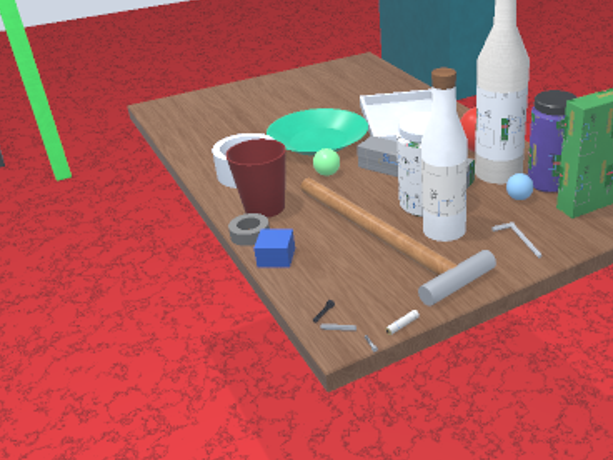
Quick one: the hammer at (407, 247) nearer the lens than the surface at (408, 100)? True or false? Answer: true
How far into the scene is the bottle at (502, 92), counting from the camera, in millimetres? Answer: 998
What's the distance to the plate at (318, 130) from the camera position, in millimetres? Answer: 1290
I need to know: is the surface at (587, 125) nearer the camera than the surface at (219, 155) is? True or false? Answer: true
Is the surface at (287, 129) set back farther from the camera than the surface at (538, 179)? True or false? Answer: true
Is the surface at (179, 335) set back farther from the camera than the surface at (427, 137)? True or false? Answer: true
